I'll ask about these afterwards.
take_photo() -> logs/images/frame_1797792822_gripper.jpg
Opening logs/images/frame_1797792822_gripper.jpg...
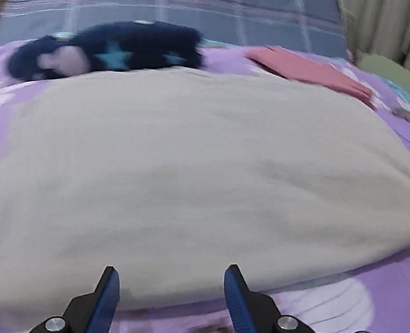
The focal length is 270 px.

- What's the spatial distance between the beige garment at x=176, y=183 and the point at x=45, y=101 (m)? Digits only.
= 0.188
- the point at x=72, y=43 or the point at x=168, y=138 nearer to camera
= point at x=168, y=138
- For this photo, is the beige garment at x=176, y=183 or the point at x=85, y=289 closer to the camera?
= point at x=85, y=289
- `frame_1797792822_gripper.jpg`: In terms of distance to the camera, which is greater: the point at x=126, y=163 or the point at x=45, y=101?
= point at x=45, y=101
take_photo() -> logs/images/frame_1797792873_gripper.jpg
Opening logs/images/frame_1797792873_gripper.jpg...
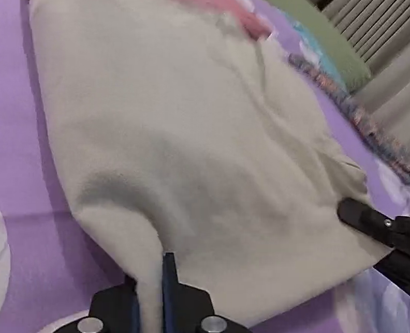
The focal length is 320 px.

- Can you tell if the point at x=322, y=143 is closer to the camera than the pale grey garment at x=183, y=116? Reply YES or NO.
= NO
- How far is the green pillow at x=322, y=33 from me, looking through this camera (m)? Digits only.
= 1.049
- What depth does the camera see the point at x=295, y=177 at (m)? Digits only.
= 0.206
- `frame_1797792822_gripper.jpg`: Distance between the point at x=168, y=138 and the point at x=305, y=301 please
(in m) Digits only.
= 0.167
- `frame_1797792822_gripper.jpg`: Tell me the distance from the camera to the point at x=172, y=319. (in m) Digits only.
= 0.117
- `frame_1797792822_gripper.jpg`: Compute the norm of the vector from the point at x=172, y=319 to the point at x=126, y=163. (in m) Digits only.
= 0.120
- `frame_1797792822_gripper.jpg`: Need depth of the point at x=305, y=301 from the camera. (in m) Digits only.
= 0.128
